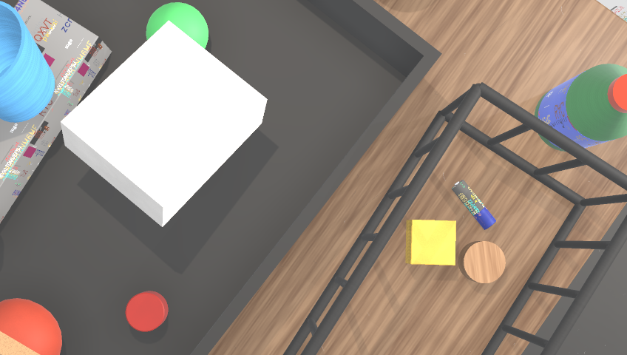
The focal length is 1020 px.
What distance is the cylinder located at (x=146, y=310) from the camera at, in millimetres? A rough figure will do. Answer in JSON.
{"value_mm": 921}
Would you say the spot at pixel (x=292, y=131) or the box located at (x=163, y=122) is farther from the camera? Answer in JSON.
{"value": "spot at pixel (x=292, y=131)"}
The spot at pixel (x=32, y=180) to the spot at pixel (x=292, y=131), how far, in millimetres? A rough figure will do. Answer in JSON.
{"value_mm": 247}
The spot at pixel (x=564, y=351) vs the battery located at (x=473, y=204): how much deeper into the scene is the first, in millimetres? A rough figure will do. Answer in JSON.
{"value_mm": 912}
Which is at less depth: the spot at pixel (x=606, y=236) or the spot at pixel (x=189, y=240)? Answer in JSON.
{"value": "spot at pixel (x=189, y=240)"}
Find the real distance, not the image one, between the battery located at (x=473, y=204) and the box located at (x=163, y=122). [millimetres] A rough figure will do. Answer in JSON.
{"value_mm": 306}
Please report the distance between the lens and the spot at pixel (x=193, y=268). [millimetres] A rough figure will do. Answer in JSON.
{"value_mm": 957}
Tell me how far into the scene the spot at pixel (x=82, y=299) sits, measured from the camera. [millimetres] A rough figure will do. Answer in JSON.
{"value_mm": 951}
